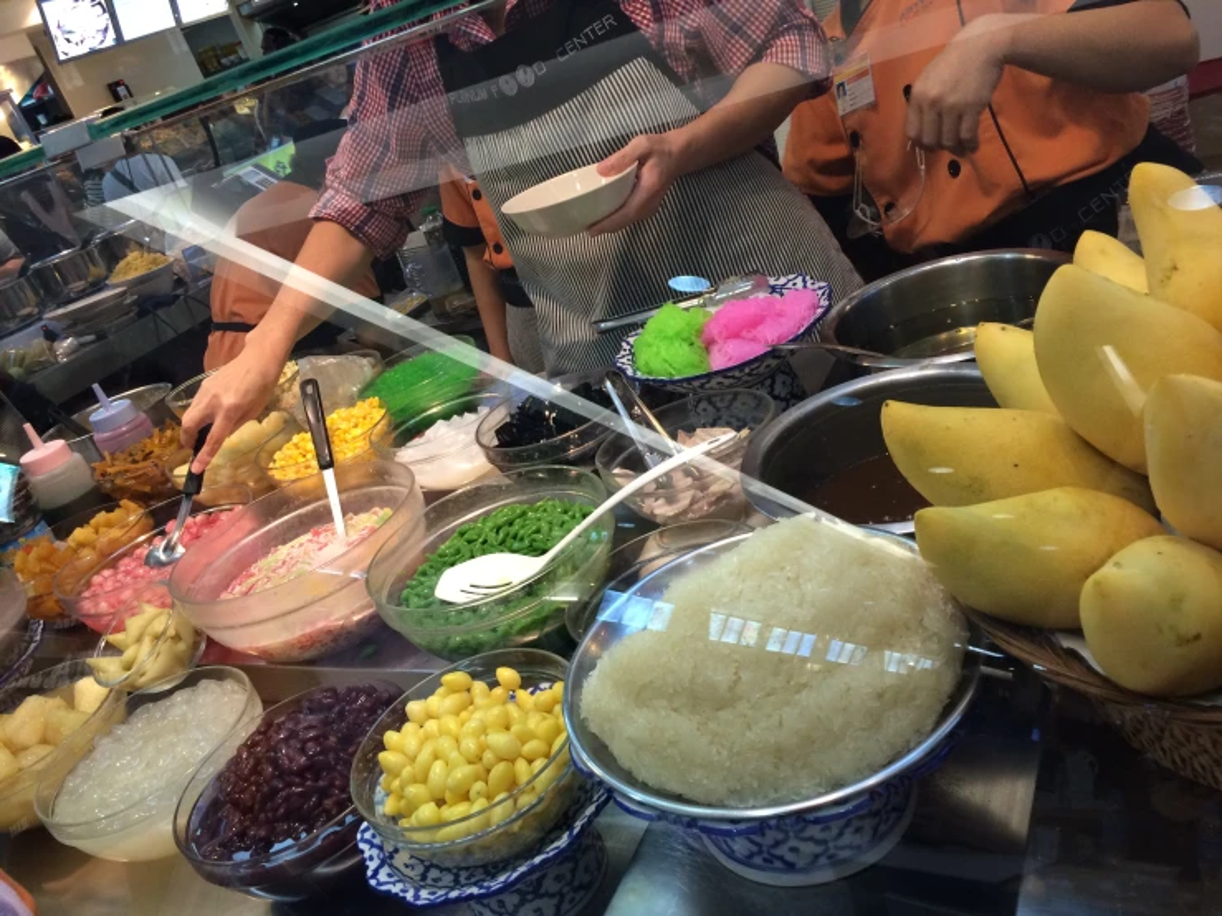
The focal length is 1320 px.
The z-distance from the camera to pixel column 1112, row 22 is 854 mm.
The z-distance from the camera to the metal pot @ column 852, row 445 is 994 mm.
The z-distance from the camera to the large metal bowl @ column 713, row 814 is 763 mm.
